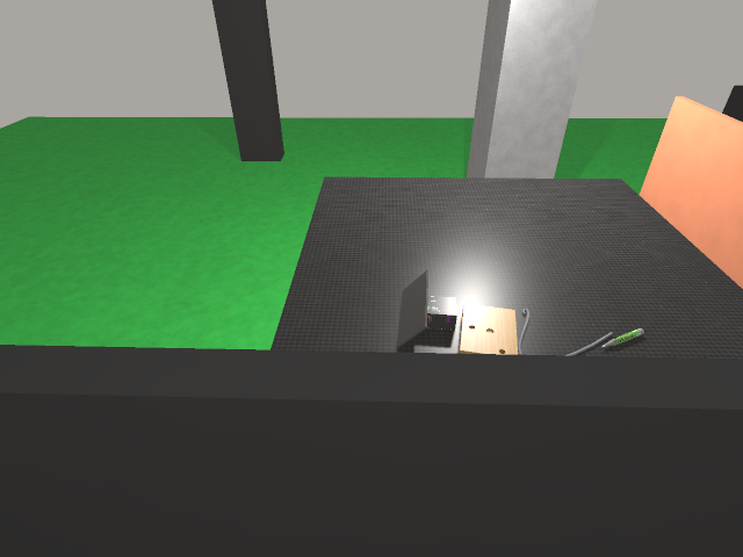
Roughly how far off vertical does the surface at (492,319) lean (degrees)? 90°.
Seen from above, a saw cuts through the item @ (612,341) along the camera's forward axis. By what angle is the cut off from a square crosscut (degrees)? 24°.
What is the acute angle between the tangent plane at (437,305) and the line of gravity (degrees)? 90°.
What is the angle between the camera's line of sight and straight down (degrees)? 55°.
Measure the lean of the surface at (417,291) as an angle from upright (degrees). 41°.
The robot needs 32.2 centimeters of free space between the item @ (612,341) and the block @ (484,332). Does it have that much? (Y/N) N.
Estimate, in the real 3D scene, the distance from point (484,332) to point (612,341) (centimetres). 23.1 centimeters.
